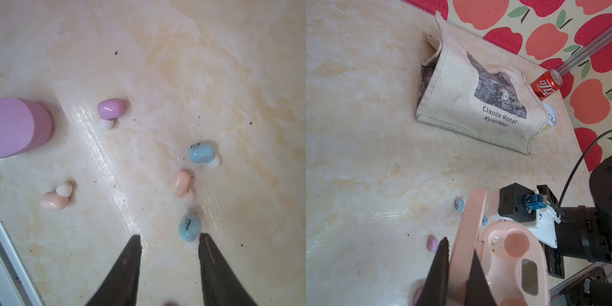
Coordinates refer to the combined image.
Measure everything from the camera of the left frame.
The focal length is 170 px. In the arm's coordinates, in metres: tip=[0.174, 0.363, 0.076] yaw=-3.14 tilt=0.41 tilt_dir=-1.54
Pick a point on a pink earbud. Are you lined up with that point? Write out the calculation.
Pink earbud: pixel (180, 182)
Going straight down, the gripper lands at: (170, 202)
Error right in the image ≈ 0.009 m
Error up in the image ≈ 0.019 m
Image right, in the arm's axes = (cos(yaw), sin(yaw)) = (cos(-3.14), sin(-3.14)) = (-1.000, -0.002)
Image up, in the arm's axes = (-sin(yaw), cos(yaw)) = (0.002, -1.000)
Move = error right * image right + error up * image up = 0.009 * (-1.000, -0.002) + 0.019 * (0.002, -1.000) = (-0.009, -0.019) m
Goal = tip + move = (0.174, 0.363) + (-0.009, -0.019) = (0.165, 0.344) m
Length of the move = sqrt((-0.009)^2 + (-0.019)^2) = 0.021 m
Lined up (within 0.02 m)? 0.021 >= 0.02, so no
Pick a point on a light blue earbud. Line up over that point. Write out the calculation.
Light blue earbud: pixel (189, 227)
Going straight down, the gripper lands at: (170, 202)
Error right in the image ≈ 0.016 m
Error up in the image ≈ -0.015 m
Image right, in the arm's axes = (cos(yaw), sin(yaw)) = (cos(-3.14), sin(-3.14)) = (-1.000, -0.002)
Image up, in the arm's axes = (-sin(yaw), cos(yaw)) = (0.002, -1.000)
Move = error right * image right + error up * image up = 0.016 * (-1.000, -0.002) + (-0.015) * (0.002, -1.000) = (-0.016, 0.015) m
Goal = tip + move = (0.174, 0.363) + (-0.016, 0.015) = (0.158, 0.378) m
Length of the move = sqrt((-0.016)^2 + 0.015^2) = 0.022 m
Lined up before moving (within 0.02 m)? 0.022 >= 0.02, so no
